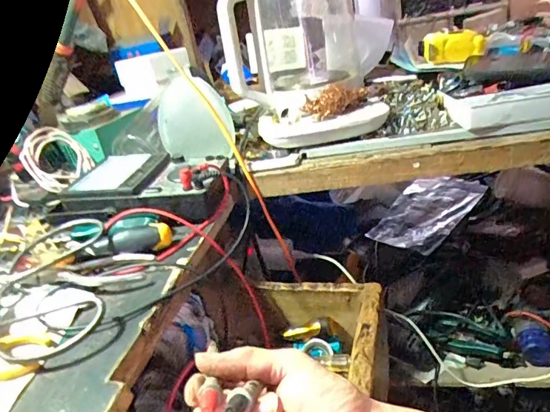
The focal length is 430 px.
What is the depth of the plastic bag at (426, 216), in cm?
82.9
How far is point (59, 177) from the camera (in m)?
0.561
